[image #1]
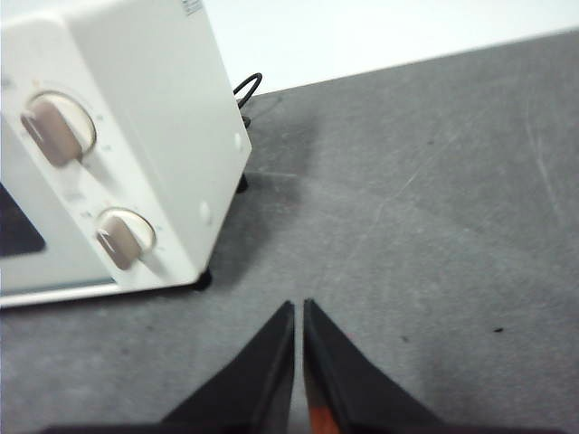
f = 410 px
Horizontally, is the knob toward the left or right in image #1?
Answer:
left
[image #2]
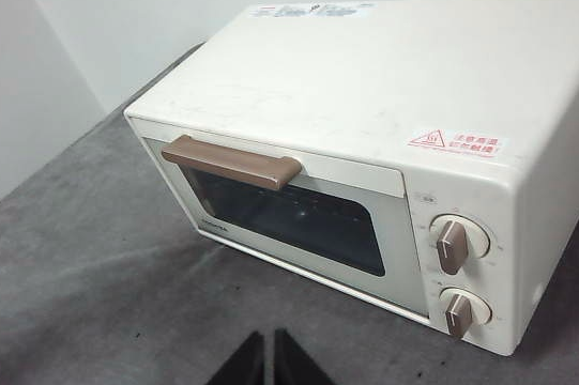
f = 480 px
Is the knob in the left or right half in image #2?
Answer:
right
